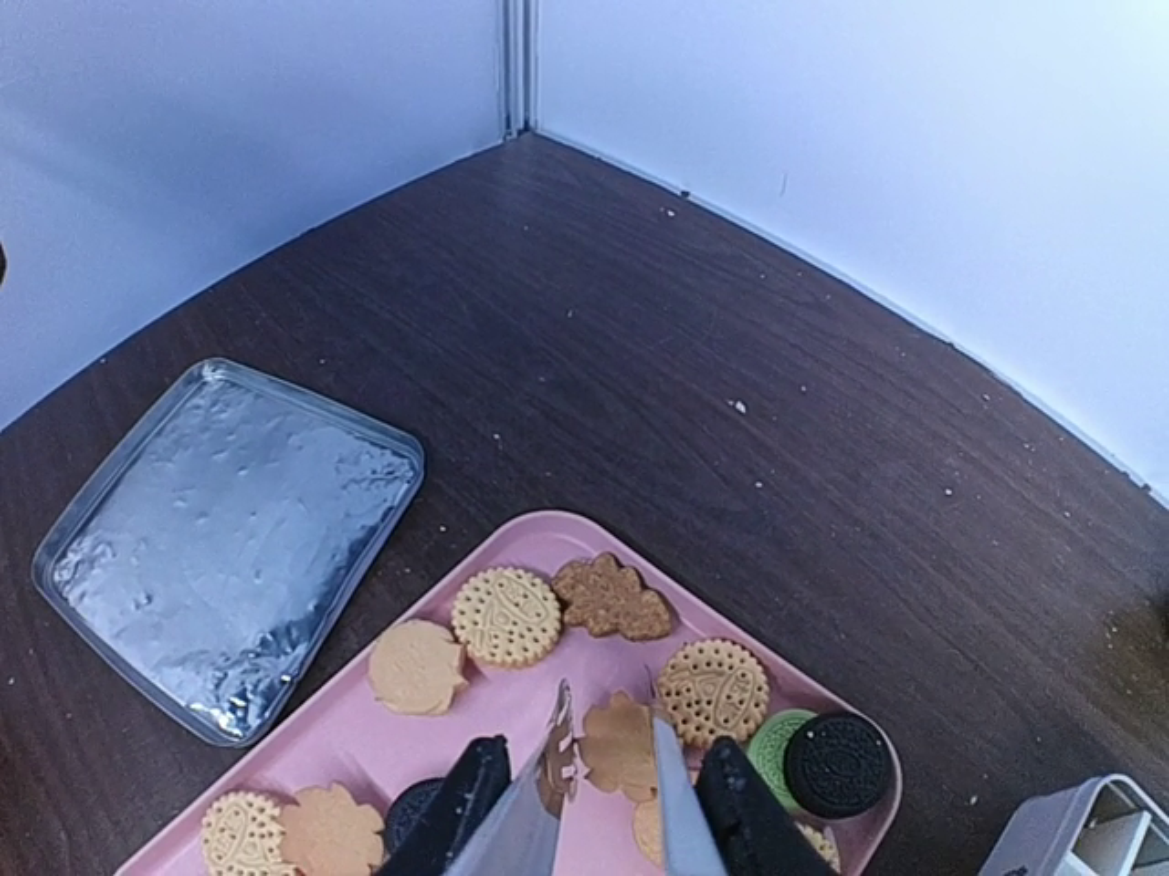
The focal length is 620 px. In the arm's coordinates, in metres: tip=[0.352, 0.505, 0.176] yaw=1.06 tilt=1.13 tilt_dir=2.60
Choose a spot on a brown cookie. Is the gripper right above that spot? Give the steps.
Brown cookie: at (607, 597)
Going straight down, the gripper lands at: (579, 831)
Error right in the picture ~ 0.011 m
Error up in the picture ~ 0.100 m
Picture right, in the arm's axes = (cos(yaw), sin(yaw)) = (cos(1.06), sin(1.06)) = (0.489, 0.872)
Picture up, in the arm's axes = (-sin(yaw), cos(yaw)) = (-0.872, 0.489)
Move = error right * picture right + error up * picture up = 0.011 * (0.489, 0.872) + 0.100 * (-0.872, 0.489) = (-0.082, 0.058) m
New position = tip + move = (0.352, 0.505) + (-0.082, 0.058) = (0.270, 0.563) m
Distance to move = sqrt((-0.082)**2 + 0.058**2) = 0.100 m
Lined up (within 0.02 m)? 0.100 >= 0.02, so no
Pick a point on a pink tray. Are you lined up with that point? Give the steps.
Pink tray: at (342, 738)
Going straight down, the gripper lands at: (579, 831)
Error right in the picture ~ -0.100 m
Error up in the picture ~ 0.031 m
Picture right, in the arm's axes = (cos(yaw), sin(yaw)) = (cos(1.06), sin(1.06)) = (0.489, 0.872)
Picture up, in the arm's axes = (-sin(yaw), cos(yaw)) = (-0.872, 0.489)
Move = error right * picture right + error up * picture up = -0.100 * (0.489, 0.872) + 0.031 * (-0.872, 0.489) = (-0.076, -0.072) m
New position = tip + move = (0.352, 0.505) + (-0.076, -0.072) = (0.276, 0.433) m
Distance to move = sqrt((-0.076)**2 + (-0.072)**2) = 0.105 m
Lined up (within 0.02 m)? 0.105 >= 0.02, so no
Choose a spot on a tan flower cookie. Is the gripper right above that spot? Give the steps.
Tan flower cookie: at (505, 615)
Going straight down, the gripper lands at: (579, 831)
Error right in the picture ~ -0.032 m
Error up in the picture ~ 0.091 m
Picture right, in the arm's axes = (cos(yaw), sin(yaw)) = (cos(1.06), sin(1.06)) = (0.489, 0.872)
Picture up, in the arm's axes = (-sin(yaw), cos(yaw)) = (-0.872, 0.489)
Move = error right * picture right + error up * picture up = -0.032 * (0.489, 0.872) + 0.091 * (-0.872, 0.489) = (-0.095, 0.017) m
New position = tip + move = (0.352, 0.505) + (-0.095, 0.017) = (0.257, 0.522) m
Distance to move = sqrt((-0.095)**2 + 0.017**2) = 0.097 m
Lined up (within 0.02 m)? 0.097 >= 0.02, so no
